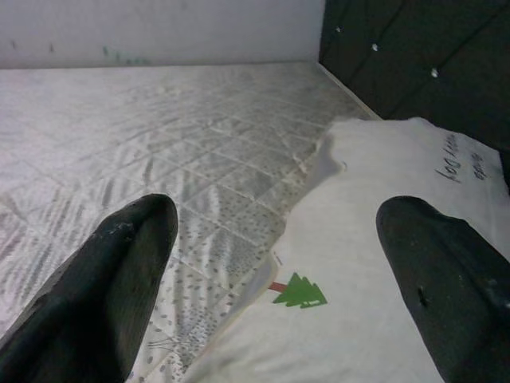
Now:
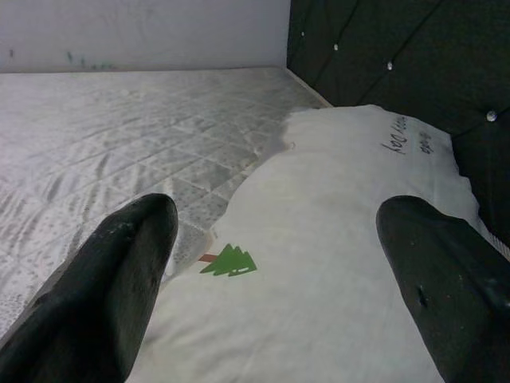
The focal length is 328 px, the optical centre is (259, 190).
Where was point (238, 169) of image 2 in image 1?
[279, 176]
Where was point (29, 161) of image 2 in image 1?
[80, 164]
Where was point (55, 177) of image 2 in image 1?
[106, 182]
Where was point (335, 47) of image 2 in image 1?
[375, 47]
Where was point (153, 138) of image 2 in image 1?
[193, 141]
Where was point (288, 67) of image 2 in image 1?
[320, 62]
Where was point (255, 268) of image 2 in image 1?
[325, 302]
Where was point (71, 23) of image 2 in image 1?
[108, 18]
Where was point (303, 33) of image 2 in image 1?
[338, 29]
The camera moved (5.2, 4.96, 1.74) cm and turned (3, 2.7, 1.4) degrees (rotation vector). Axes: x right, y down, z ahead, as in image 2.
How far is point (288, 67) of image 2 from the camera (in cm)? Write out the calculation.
Same point in image 1: (320, 62)
Lens distortion: small
Without the rotation = (320, 62) rotated by (-3, -2.7, -1.4) degrees = (300, 81)
Parallax in y = 81 − 67 = 14 px
Pixels from centre = 81 − 190 = -109 px
Depth = (focal length × move down − pixels from centre × move ahead) ÷ parallax = (328 × 4.96 − (-109) × 1.74) ÷ 14 = (1626.88 − (-189.66)) ÷ 14 = 1816.54 ÷ 14 = 129.8 cm
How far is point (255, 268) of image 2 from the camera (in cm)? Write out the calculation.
Same point in image 1: (325, 302)
Lens distortion: small
Without the rotation = (325, 302) rotated by (-3, -2.7, -1.4) degrees = (313, 319)
Parallax in x = 313 − 255 = 58 px
Pixels from centre = 313 − 259 = 54 px
Depth = (focal length × move right − pixels from centre × move ahead) ÷ parallax = (328 × 5.2 − 54 × 1.74) ÷ 58 = (1705.6 − 93.96) ÷ 58 = 1611.64 ÷ 58 = 27.8 cm
